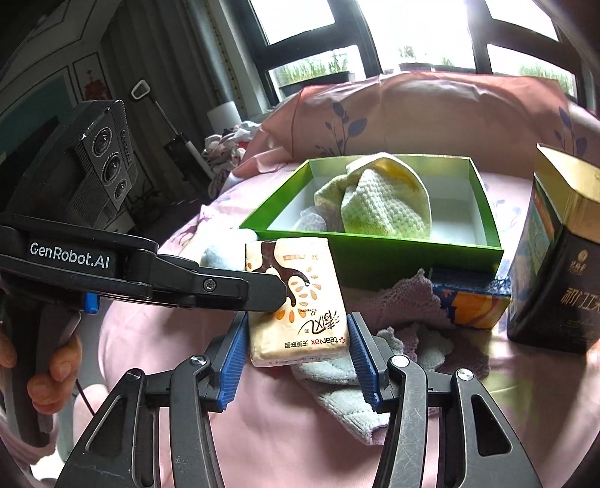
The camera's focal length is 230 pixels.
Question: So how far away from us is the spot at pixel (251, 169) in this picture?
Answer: 59.4 centimeters

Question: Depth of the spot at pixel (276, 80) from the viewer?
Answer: 112.4 centimeters

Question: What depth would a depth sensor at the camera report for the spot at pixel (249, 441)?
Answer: 13.6 centimeters

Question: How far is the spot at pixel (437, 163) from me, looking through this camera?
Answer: 26.8 centimeters

